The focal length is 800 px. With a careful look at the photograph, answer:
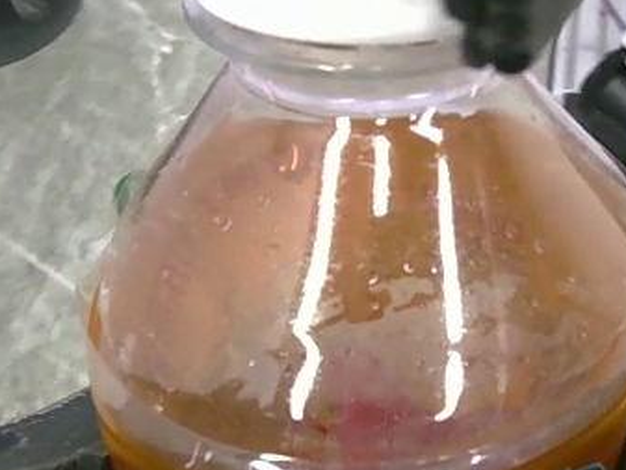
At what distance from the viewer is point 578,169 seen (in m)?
0.078

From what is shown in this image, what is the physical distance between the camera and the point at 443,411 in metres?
0.063

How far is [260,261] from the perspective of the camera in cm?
6.9

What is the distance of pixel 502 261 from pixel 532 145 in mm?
13

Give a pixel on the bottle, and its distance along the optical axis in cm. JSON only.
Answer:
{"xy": [374, 316], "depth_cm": 6.5}

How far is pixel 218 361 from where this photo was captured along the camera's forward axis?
0.224 ft

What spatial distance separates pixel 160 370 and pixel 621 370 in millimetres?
41

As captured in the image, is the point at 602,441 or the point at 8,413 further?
the point at 8,413

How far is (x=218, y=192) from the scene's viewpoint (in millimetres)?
73

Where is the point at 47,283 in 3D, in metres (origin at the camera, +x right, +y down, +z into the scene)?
(-0.167, 0.031, 0.554)

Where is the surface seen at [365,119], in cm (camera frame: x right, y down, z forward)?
(0.5, -1.0, 6.7)

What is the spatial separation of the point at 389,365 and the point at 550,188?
2.4cm

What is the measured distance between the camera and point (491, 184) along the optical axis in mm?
70

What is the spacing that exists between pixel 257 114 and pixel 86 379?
47.9 centimetres

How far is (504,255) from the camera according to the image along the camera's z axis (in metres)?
0.068

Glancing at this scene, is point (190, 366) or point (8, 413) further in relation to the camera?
point (8, 413)

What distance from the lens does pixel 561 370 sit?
67 millimetres

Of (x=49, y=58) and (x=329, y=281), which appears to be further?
(x=49, y=58)
